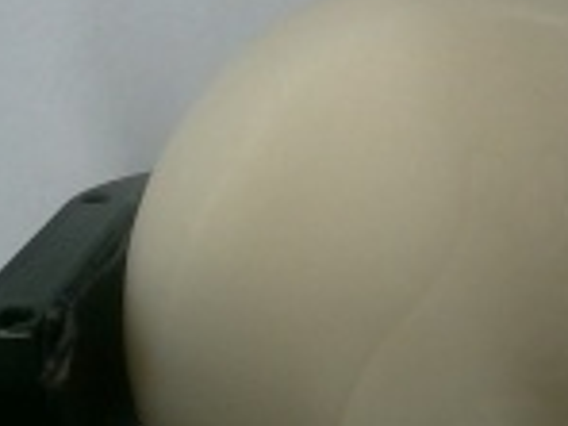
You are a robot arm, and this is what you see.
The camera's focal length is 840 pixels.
<question>How far does the soap near column 477, row 308 lie from the point of view of this shot in cm?</question>
<answer>5.9 cm</answer>
<question>How far does point column 566, row 270 lie from the point of view of this shot in cm?</question>
<answer>5.8 cm</answer>
<question>How far does point column 163, row 289 lie from the point of view of this shot in cm?</question>
<answer>6.6 cm</answer>
<question>How far does point column 197, row 28 lie from the point of view of this shot in cm?</question>
<answer>11.2 cm</answer>
<question>How far does point column 117, row 416 lie from the point of view of this shot in cm?</question>
<answer>7.7 cm</answer>
<question>How far does point column 193, row 316 lie from the point of view of this shot in cm?</question>
<answer>6.4 cm</answer>
<question>Distance of point column 193, row 316 relative to the soap near column 477, row 308 in cm?</question>
<answer>2.1 cm</answer>
